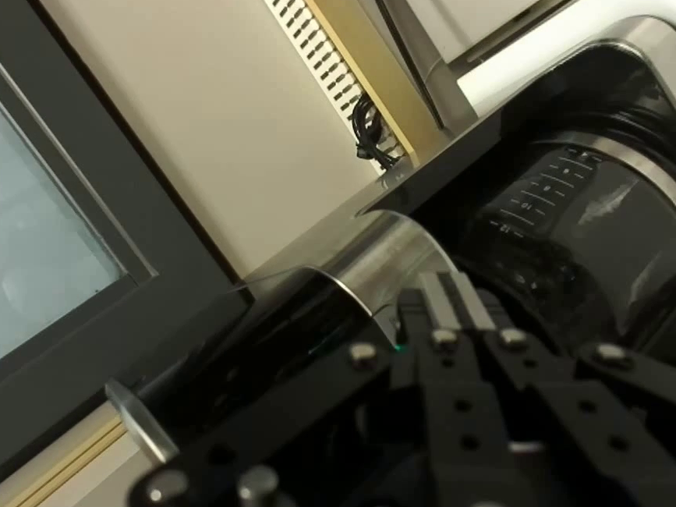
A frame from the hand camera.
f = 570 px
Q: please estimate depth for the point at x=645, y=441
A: 90 mm
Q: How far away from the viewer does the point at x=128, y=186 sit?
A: 563 mm
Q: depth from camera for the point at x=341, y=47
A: 598 mm
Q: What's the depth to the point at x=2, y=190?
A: 545 mm
